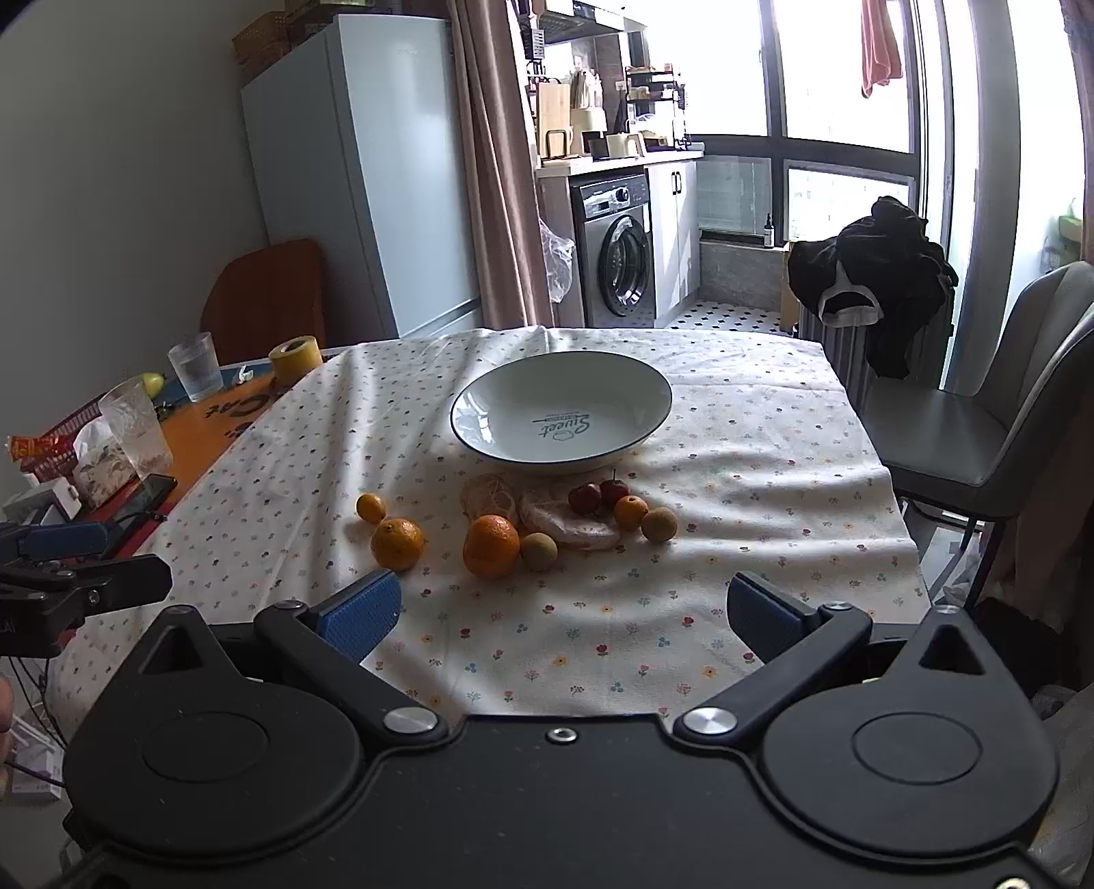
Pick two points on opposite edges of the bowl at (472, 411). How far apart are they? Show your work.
True span: about 20.2 cm
Edge pixels: (451, 416), (671, 406)
Span in the image = sqrt((671 - 451)^2 + (416 - 406)^2) = 220 px
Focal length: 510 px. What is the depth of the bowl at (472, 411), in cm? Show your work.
Distance from the camera = focal length * true span / span in the image = 510 * 20.2 / 220 = 46.8 cm
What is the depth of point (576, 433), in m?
0.481
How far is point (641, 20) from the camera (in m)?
1.928
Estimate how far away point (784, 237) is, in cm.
251.5
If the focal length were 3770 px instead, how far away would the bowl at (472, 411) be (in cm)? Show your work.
Distance from the camera = focal length * true span / span in the image = 3770 * 20.2 / 220 = 346.2 cm
